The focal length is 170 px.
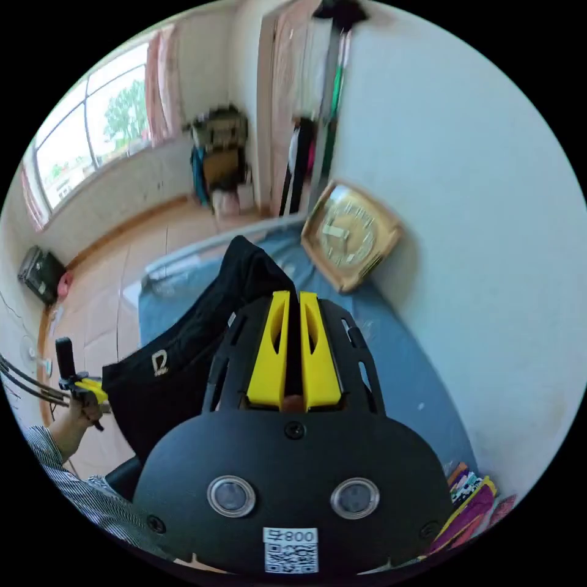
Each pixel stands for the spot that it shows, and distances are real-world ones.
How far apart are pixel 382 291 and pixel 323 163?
0.588 meters

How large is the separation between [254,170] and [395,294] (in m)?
1.578

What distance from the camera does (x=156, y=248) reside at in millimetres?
1503

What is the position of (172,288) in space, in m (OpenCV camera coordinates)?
(-0.482, -0.043, 0.567)

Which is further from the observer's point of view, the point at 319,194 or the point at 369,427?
the point at 319,194

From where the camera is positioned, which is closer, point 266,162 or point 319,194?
point 319,194

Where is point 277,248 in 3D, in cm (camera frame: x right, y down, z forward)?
(-8.2, -21.9, 71.4)

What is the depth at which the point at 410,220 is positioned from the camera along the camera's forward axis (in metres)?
0.413

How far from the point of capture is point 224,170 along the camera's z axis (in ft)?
4.524

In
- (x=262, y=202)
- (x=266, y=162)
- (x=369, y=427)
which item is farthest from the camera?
(x=262, y=202)

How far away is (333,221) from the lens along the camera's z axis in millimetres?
621

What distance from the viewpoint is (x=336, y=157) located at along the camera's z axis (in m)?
0.531

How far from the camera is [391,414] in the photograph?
0.405 m

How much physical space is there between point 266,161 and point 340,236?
1183mm

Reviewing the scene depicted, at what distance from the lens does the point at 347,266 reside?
601 millimetres

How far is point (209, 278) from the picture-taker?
0.605m

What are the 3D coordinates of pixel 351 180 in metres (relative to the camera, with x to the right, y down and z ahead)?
(0.206, -0.443, 0.531)

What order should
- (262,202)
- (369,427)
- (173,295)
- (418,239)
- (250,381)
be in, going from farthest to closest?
(262,202) > (173,295) > (418,239) > (250,381) > (369,427)

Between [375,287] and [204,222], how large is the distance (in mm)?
1927

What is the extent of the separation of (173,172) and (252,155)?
4.227 ft

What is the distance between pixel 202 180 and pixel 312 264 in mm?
1696

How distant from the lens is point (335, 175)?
1.917 feet

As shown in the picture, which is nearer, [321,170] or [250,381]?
[250,381]
